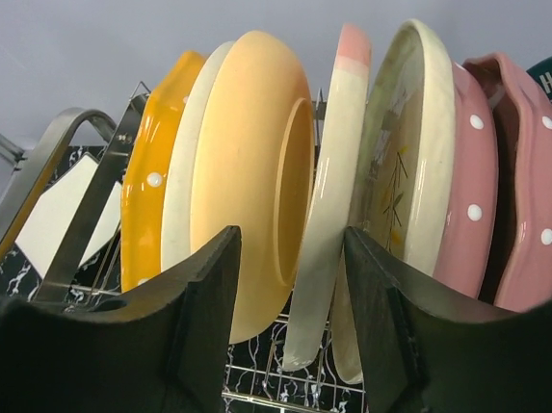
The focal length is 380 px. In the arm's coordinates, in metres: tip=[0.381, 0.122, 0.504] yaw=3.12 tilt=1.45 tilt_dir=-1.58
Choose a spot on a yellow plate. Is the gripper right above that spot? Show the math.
Yellow plate: at (254, 154)
Going straight down, the gripper lands at: (339, 380)
Gap right in the image ~ -0.016 m
Gap up in the image ~ 0.041 m
Image right, in the arm's axes = (cos(yaw), sin(yaw)) = (cos(3.12), sin(3.12)) = (-1.000, 0.022)
Image up, in the arm's axes = (-sin(yaw), cos(yaw)) = (-0.022, -1.000)
Move = gap right * image right + gap up * image up = -0.016 * (-1.000, 0.022) + 0.041 * (-0.022, -1.000) = (0.015, -0.041) m
Goal = tip + move = (0.381, 0.122) + (0.015, -0.041) = (0.396, 0.081) m
Distance to move = sqrt(0.015**2 + (-0.041)**2) = 0.044 m
Lined up (within 0.02 m)? 0.044 >= 0.02, so no
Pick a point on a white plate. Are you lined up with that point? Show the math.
White plate: at (323, 240)
Going straight down, the gripper lands at: (339, 380)
Gap right in the image ~ 0.013 m, after correcting for the viewing angle (in raw pixels, the point is left of the landing spot)
Gap up in the image ~ -0.007 m, after correcting for the viewing angle (in raw pixels, the point is above the landing spot)
Image right, in the arm's axes = (cos(yaw), sin(yaw)) = (cos(3.12), sin(3.12)) = (-1.000, 0.022)
Image up, in the arm's axes = (-sin(yaw), cos(yaw)) = (-0.022, -1.000)
Move = gap right * image right + gap up * image up = 0.013 * (-1.000, 0.022) + (-0.007) * (-0.022, -1.000) = (-0.013, 0.007) m
Goal = tip + move = (0.381, 0.122) + (-0.013, 0.007) = (0.368, 0.129) m
Distance to move = sqrt((-0.013)**2 + 0.007**2) = 0.015 m
Lined up (within 0.02 m)? 0.015 < 0.02, so yes
